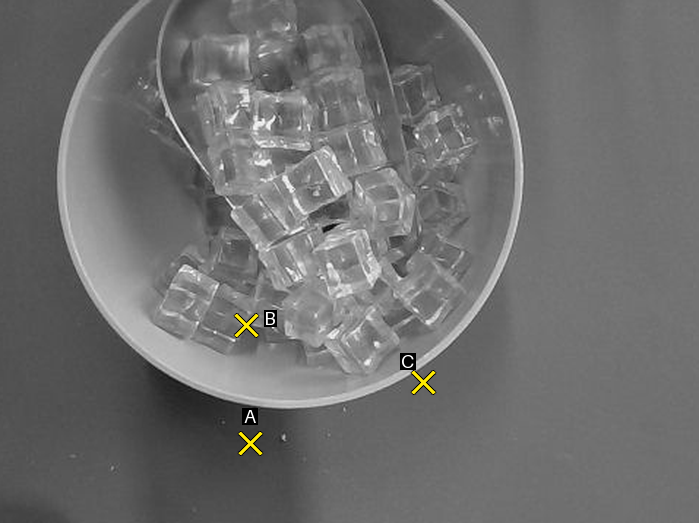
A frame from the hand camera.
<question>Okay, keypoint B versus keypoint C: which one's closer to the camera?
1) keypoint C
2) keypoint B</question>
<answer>2</answer>
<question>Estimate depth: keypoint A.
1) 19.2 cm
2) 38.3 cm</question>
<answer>2</answer>
